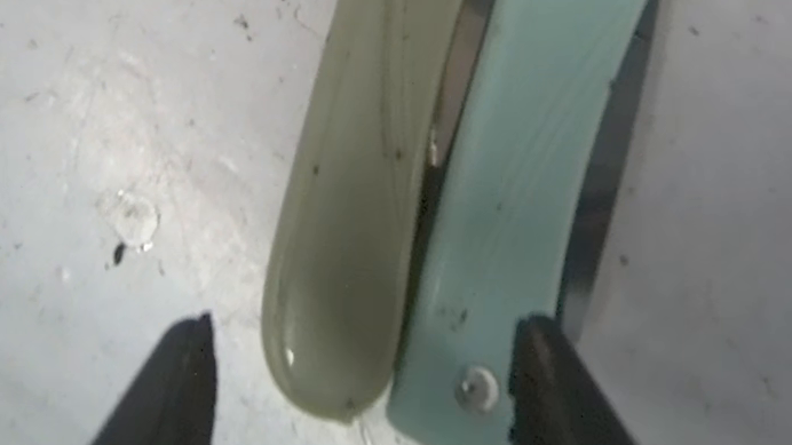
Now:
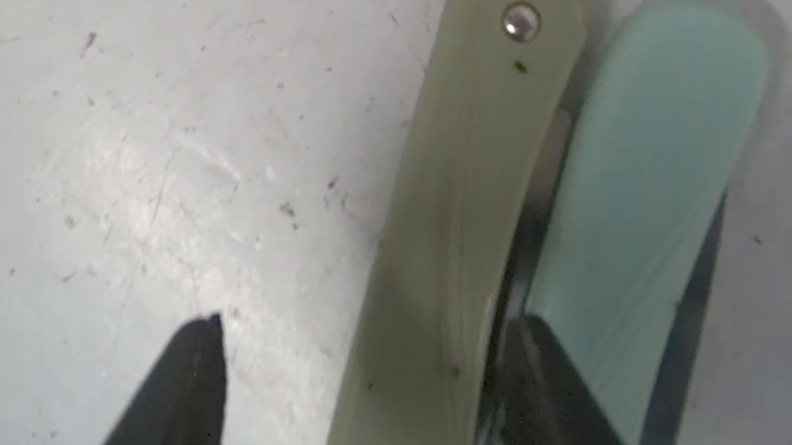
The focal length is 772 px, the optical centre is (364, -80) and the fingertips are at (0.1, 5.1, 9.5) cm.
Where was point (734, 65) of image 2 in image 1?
out of view
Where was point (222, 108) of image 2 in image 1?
out of view
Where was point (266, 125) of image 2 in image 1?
out of view
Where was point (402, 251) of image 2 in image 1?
[348, 45]
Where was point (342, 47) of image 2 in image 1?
out of view
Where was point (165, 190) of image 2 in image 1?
[123, 10]
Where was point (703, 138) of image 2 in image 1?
out of view
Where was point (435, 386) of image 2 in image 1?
[378, 169]
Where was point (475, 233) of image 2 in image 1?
[418, 21]
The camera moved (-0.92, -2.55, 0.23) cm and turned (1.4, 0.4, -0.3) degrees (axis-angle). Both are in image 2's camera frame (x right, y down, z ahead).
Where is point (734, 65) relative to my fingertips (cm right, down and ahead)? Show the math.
Match in image 1: out of view, so can't triangulate
Estimated depth ≈ 11.1 cm
Right of the camera = (x − centre x) × depth ÷ focal length = (734 − 364) × 11.1 ÷ 772 = 5.3 cm
Down from the camera = (y − centre y) × depth ÷ focal length = (65 − (-80)) × 11.1 ÷ 772 = 2.1 cm
From the fingertips = (right, down, depth) − fingertips = (5.3, 2.1, 11.1) − (0.1, 5.1, 9.5) = (5.2, -3.0, 1.6) cm
Is that point where the fingertips would close? no
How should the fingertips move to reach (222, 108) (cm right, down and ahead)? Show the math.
Match in image 1: out of view, so can't triangulate
Estimated depth ≈ 13.2 cm
Right of the camera ≈ -2.4 cm
Down from the camera ≈ 3.0 cm
From the fingertips = (right, down, depth) − fingertips = (-2.4, 3.0, 13.2) − (0.1, 5.1, 9.5) = (-2.5, -2.1, 3.7) cm
Is that point where the fingertips would close? no
